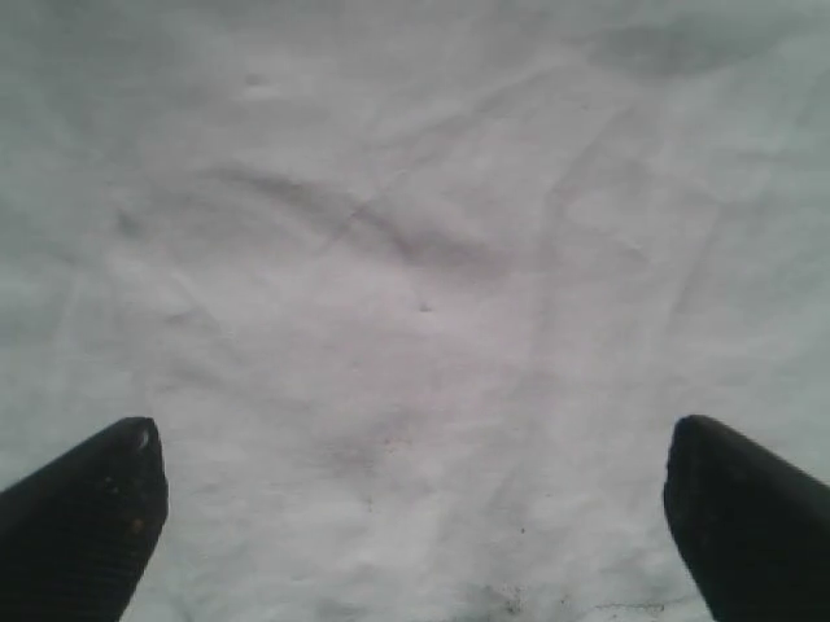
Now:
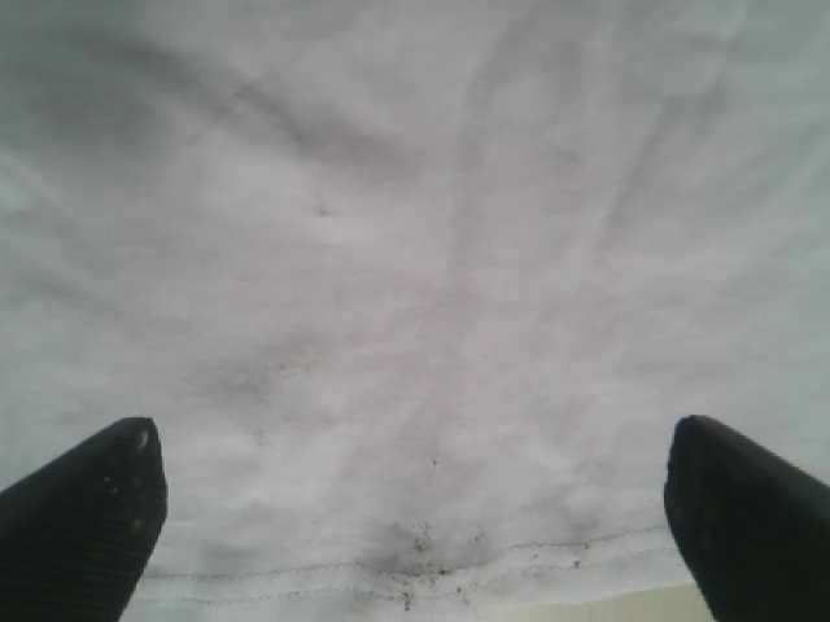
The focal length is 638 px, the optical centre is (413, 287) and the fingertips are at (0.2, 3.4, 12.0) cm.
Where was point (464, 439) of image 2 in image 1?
[549, 508]
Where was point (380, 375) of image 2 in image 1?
[473, 448]
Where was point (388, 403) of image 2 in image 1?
[480, 474]
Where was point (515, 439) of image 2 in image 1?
[594, 508]
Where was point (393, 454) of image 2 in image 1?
[485, 520]
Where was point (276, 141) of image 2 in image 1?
[384, 252]
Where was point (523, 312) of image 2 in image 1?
[599, 392]
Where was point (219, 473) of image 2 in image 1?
[333, 536]
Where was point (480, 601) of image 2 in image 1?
out of view
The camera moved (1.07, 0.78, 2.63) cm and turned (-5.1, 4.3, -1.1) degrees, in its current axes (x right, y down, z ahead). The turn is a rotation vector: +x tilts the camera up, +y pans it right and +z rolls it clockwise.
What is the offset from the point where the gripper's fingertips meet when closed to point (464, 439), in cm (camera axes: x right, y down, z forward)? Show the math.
Same point in image 1: (549, 508)
Lens distortion: small
With the camera's turn undone = (549, 508) rotated by (5.1, -4.3, 1.1) degrees = (493, 446)
Disparity in x = 493 − 464 = 29 px
Pixels from centre = 493 − 413 = 80 px
Depth = (focal length × move right − pixels from centre × move ahead) ÷ disparity = (638 × 1.07 − 80 × 2.63) ÷ 29 = (682.66 − 210.4) ÷ 29 = 472.26 ÷ 29 = 16.3 cm
Right of the camera = (x − centre x) × depth ÷ focal length = (464 − 413) × 16.3 ÷ 638 = 1.3 cm
Down from the camera = (y − centre y) × depth ÷ focal length = (439 − 287) × 16.3 ÷ 638 = 3.9 cm
Offset = (right, down, depth) − fingertips = (1.3, 3.9, 16.3) − (0.2, 3.4, 12.0) = (1.1, 0.5, 4.3) cm
Between the fingers? no
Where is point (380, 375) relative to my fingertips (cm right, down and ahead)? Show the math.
Same point in image 1: (473, 448)
Lens distortion: small
With the camera's turn undone = (473, 448) rotated by (5.1, -4.3, 1.1) degrees = (422, 389)
Disparity in x = 422 − 380 = 42 px
Pixels from centre = 422 − 413 = 9 px
Depth = (focal length × move right − pixels from centre × move ahead) ÷ disparity = (638 × 1.07 − 9 × 2.63) ÷ 42 = (682.66 − 23.67) ÷ 42 = 658.99 ÷ 42 = 15.7 cm
Right of the camera = (x − centre x) × depth ÷ focal length = (380 − 413) × 15.7 ÷ 638 = -0.8 cm
Down from the camera = (y − centre y) × depth ÷ focal length = (375 − 287) × 15.7 ÷ 638 = 2.2 cm
Offset = (right, down, depth) − fingertips = (-0.8, 2.2, 15.7) − (0.2, 3.4, 12.0) = (-1.0, -1.2, 3.7) cm
Between the fingers? no
